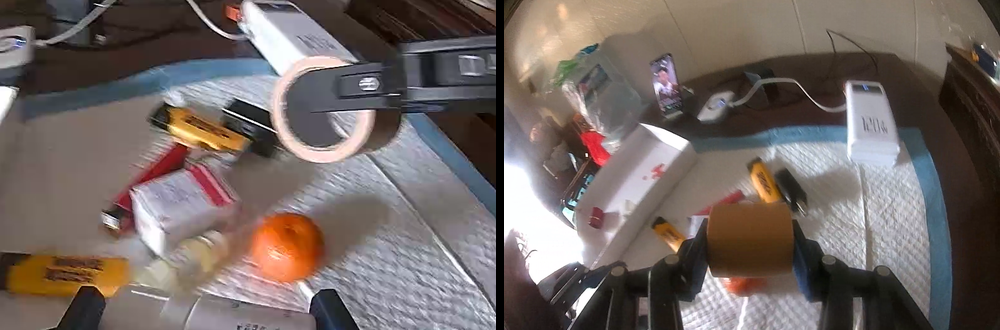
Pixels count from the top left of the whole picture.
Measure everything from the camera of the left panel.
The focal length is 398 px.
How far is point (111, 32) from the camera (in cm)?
41.6
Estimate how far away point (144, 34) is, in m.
0.417
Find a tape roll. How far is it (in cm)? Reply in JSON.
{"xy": [324, 117], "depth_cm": 16.6}
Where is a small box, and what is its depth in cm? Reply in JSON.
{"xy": [179, 204], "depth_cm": 21.2}
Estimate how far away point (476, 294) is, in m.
0.225
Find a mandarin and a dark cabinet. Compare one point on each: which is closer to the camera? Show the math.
Mandarin: at (287, 247), depth ≈ 20.6 cm
Dark cabinet: at (418, 1), depth ≈ 64.3 cm
Compare the depths: 20.6 < 64.3
Closer: mandarin
